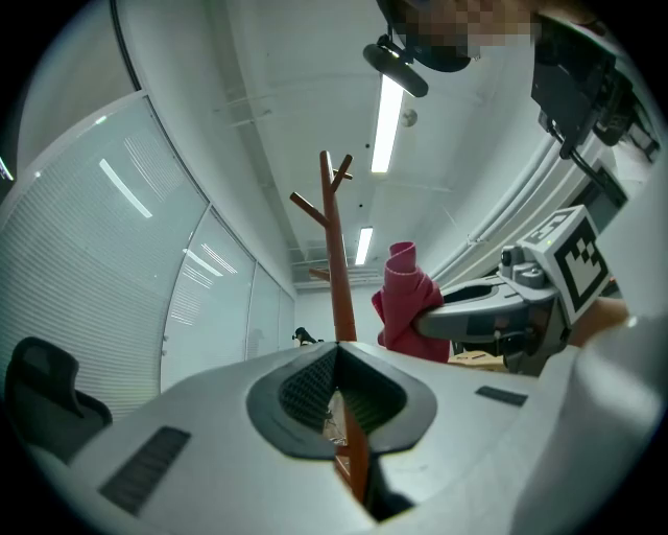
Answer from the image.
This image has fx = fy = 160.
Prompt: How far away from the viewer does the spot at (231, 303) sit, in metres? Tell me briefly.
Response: Roughly 1.41 metres.

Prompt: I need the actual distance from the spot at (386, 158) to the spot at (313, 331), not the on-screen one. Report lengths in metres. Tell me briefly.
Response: Approximately 3.23 metres.

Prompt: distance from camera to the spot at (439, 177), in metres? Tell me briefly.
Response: Roughly 1.75 metres from the viewpoint.

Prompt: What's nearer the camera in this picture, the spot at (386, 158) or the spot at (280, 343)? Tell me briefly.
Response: The spot at (386, 158), I think.

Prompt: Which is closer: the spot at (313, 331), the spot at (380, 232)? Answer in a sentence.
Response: The spot at (380, 232) is closest.

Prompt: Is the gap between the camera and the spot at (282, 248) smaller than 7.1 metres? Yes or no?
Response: yes

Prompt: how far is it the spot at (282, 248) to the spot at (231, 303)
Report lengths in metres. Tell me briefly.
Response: Estimated: 1.64 metres.

